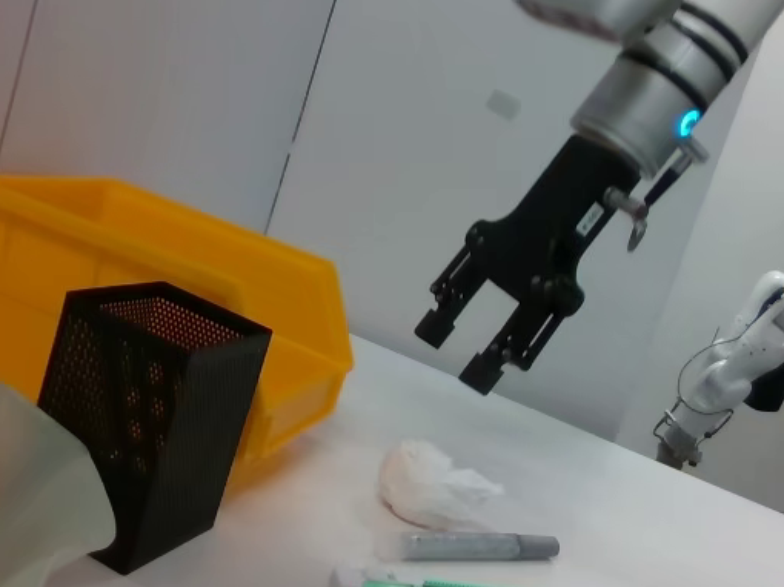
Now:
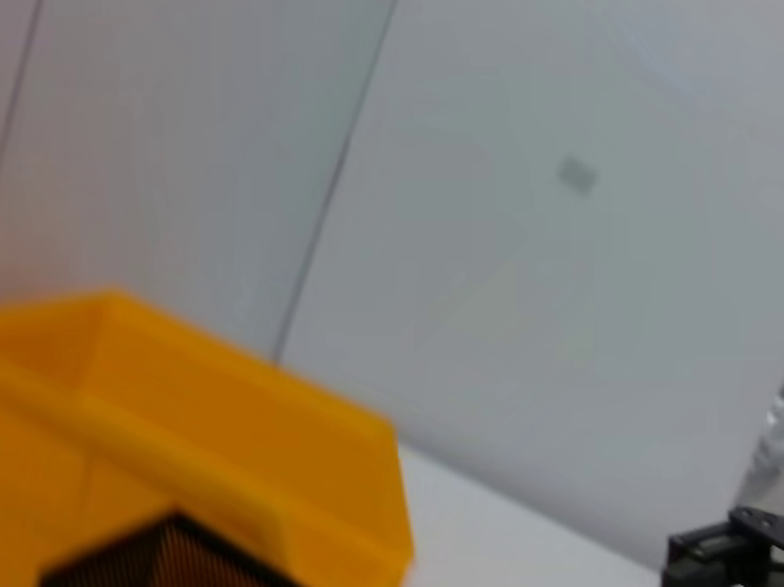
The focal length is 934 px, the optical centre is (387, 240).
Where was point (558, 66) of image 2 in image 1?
[483, 7]
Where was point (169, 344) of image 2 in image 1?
[157, 214]
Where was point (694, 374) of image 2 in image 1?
[603, 262]
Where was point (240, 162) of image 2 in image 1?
[212, 86]
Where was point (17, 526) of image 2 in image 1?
[44, 322]
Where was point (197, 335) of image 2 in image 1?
[178, 205]
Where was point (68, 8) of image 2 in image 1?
out of view
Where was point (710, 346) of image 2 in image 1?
[616, 237]
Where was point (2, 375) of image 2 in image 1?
[29, 205]
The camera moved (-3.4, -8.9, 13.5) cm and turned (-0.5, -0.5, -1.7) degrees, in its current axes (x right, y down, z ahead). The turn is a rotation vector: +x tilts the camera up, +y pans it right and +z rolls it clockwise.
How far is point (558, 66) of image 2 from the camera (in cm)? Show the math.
Same point in image 1: (483, 7)
Lens distortion: small
Corrected for the turn = (483, 7) rotated by (0.5, 0.5, 1.7) degrees = (498, 1)
Shift in y = 1 - 66 = -65 px
Pixels from centre = 1 - 240 = -239 px
Depth = (focal length × move down - pixels from centre × move ahead) / shift = (934 × (-8.9) - (-239) × 13.5) / (-65) = (-8312.6 - (-3226.5)) / (-65) = -5086.1 / (-65) = 78.2 cm
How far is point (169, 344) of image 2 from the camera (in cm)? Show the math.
Same point in image 1: (157, 214)
Lens distortion: small
Corrected for the turn = (157, 214) rotated by (0.5, 0.5, 1.7) degrees = (167, 199)
Shift in y = 199 - 344 = -145 px
Pixels from centre = 199 - 240 = -41 px
Depth = (focal length × move down - pixels from centre × move ahead) / shift = (934 × (-8.9) - (-41) × 13.5) / (-145) = (-8312.6 - (-553.5)) / (-145) = -7759.1 / (-145) = 53.5 cm
